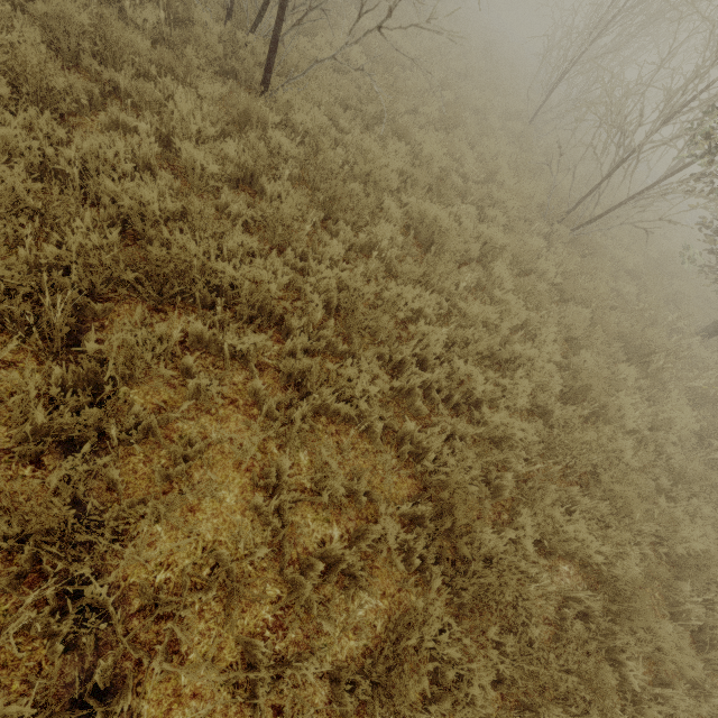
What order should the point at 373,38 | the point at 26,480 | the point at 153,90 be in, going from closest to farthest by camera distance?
the point at 26,480, the point at 153,90, the point at 373,38

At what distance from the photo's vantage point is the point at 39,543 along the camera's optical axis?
209 cm

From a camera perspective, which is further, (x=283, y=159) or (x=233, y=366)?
(x=283, y=159)

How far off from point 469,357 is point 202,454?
314cm

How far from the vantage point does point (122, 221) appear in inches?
143

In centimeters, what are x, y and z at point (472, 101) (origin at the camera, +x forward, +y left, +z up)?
(1141, -362, 818)

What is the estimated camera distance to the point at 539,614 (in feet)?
10.5

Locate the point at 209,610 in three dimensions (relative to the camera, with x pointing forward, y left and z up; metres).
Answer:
(2.44, 1.02, -1.71)

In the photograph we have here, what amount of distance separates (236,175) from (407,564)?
16.1 feet

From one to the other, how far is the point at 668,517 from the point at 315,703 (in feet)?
15.2

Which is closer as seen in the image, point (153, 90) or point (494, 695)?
point (494, 695)

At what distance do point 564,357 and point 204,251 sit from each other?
18.9ft

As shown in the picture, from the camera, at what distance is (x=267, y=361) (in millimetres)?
3664

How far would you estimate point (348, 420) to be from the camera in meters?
3.65

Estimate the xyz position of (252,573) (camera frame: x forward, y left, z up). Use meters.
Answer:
(2.66, 0.79, -1.59)

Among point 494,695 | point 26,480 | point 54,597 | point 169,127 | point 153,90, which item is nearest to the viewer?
point 54,597

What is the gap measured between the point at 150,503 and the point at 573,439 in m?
4.56

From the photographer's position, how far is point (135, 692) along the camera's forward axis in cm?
211

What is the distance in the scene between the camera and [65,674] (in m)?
2.03

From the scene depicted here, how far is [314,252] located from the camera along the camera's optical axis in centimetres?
463

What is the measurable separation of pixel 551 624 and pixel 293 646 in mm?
2616

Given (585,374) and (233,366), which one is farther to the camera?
(585,374)

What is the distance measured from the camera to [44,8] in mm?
4090
